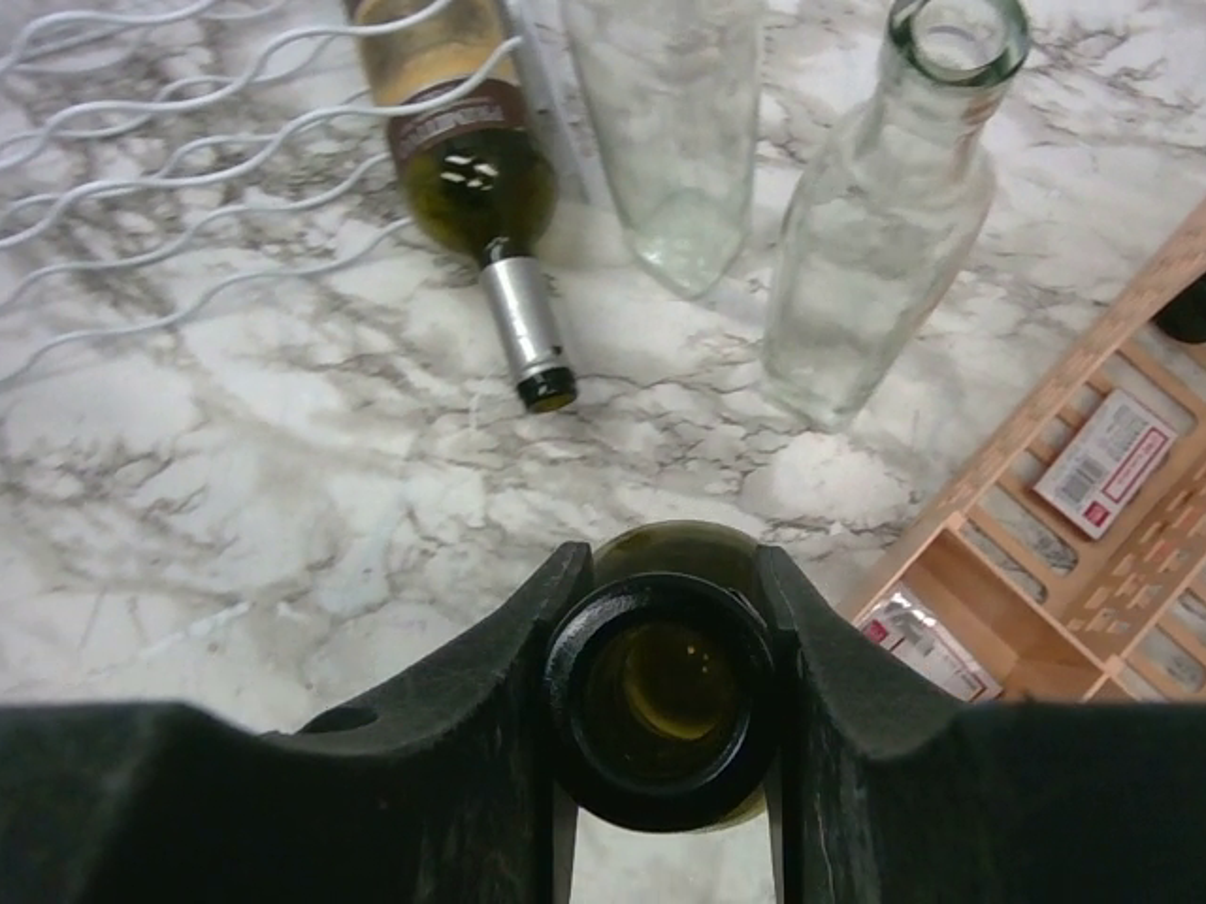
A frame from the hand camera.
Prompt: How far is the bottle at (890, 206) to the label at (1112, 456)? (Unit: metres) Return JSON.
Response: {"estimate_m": 0.237}

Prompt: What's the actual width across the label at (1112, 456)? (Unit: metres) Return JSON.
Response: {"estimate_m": 0.039}

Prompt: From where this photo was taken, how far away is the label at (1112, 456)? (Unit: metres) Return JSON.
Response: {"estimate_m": 0.389}

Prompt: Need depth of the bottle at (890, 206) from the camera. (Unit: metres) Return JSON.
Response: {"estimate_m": 0.214}

